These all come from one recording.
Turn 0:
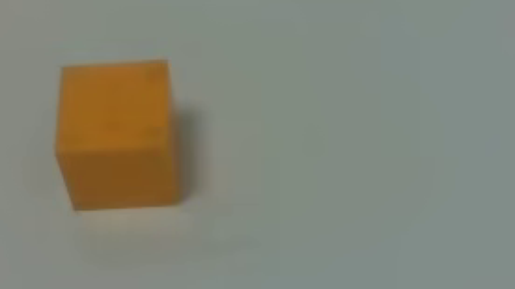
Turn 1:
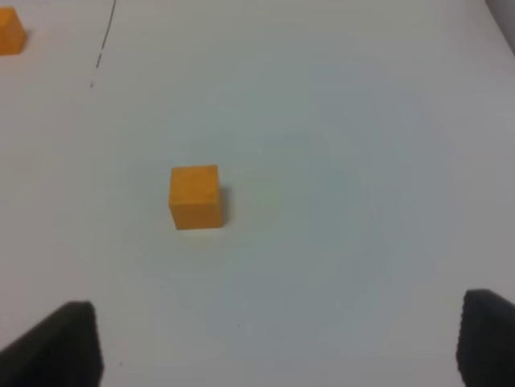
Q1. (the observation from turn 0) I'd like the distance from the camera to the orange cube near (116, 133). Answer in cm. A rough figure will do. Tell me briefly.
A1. It's 38 cm away.

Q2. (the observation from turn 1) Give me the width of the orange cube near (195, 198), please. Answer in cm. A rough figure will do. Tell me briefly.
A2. I'd say 4 cm.

